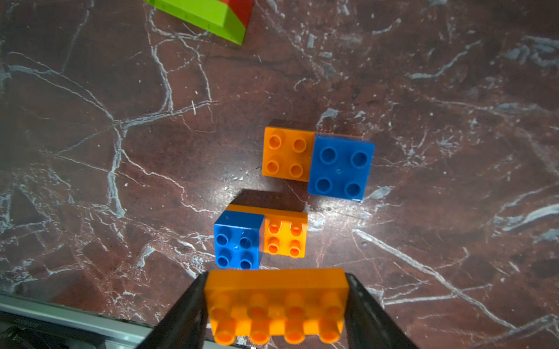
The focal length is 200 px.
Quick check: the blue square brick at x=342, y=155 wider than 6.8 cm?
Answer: No.
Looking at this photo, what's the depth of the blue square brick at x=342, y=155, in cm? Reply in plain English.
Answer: Along the camera's viewing axis, the blue square brick at x=342, y=155 is 10.8 cm out.
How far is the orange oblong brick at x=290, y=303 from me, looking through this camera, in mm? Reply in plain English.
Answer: Along the camera's viewing axis, the orange oblong brick at x=290, y=303 is 82 mm out.
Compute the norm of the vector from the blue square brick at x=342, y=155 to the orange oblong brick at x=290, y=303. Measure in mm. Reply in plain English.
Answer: The orange oblong brick at x=290, y=303 lies at a distance from the blue square brick at x=342, y=155 of about 72 mm.
